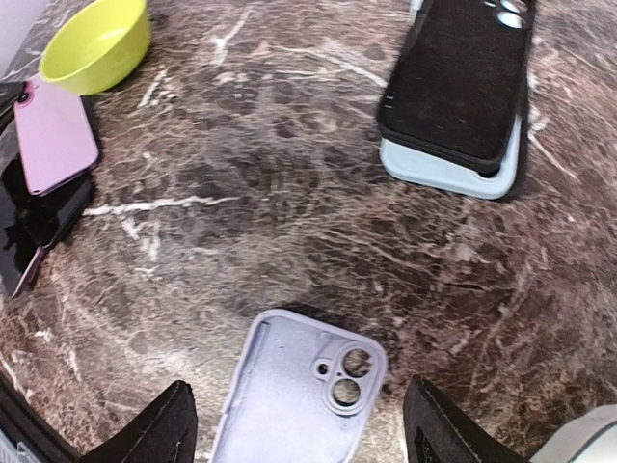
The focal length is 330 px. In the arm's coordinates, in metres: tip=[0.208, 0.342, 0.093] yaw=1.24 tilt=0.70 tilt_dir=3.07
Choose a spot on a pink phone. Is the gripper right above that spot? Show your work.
Pink phone: at (59, 149)
Going straight down, the gripper lands at: (331, 361)
Error right in the image: about -0.228 m
Error up in the image: about 0.152 m
Image right, in the arm's axes = (cos(yaw), sin(yaw)) = (cos(1.24), sin(1.24)) = (0.325, 0.946)
Image up, in the arm's axes = (-sin(yaw), cos(yaw)) = (-0.946, 0.325)
Move = error right * image right + error up * image up = -0.228 * (0.325, 0.946) + 0.152 * (-0.946, 0.325) = (-0.218, -0.166) m
Target = tip + move = (0.208, 0.342) + (-0.218, -0.166) = (-0.010, 0.176) m
Distance to move = sqrt((-0.218)^2 + (-0.166)^2) = 0.274 m
Lined up (within 0.02 m)? 0.274 >= 0.02, so no
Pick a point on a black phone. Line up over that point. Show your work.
Black phone: at (450, 101)
Going straight down, the gripper lands at: (331, 361)
Error right in the image: about 0.073 m
Error up in the image: about 0.134 m
Image right, in the arm's axes = (cos(yaw), sin(yaw)) = (cos(1.24), sin(1.24)) = (0.325, 0.946)
Image up, in the arm's axes = (-sin(yaw), cos(yaw)) = (-0.946, 0.325)
Move = error right * image right + error up * image up = 0.073 * (0.325, 0.946) + 0.134 * (-0.946, 0.325) = (-0.103, 0.113) m
Target = tip + move = (0.208, 0.342) + (-0.103, 0.113) = (0.105, 0.455) m
Distance to move = sqrt((-0.103)^2 + 0.113^2) = 0.153 m
Lined up already (within 0.02 m)? 0.153 >= 0.02, so no
